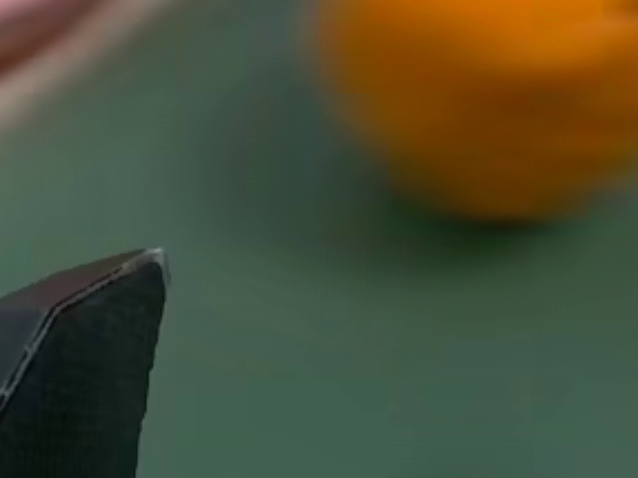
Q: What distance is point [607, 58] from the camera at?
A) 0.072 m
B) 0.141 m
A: B) 0.141 m
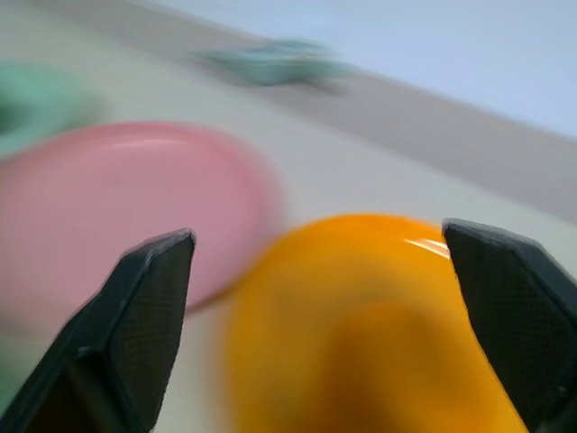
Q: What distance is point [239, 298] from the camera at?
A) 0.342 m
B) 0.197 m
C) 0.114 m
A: B) 0.197 m
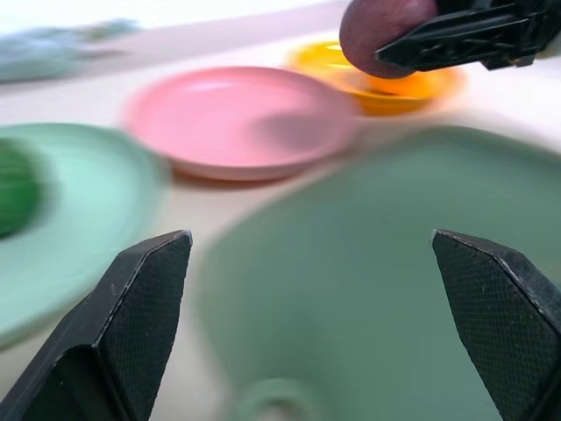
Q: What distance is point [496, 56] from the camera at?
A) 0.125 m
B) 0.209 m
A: B) 0.209 m
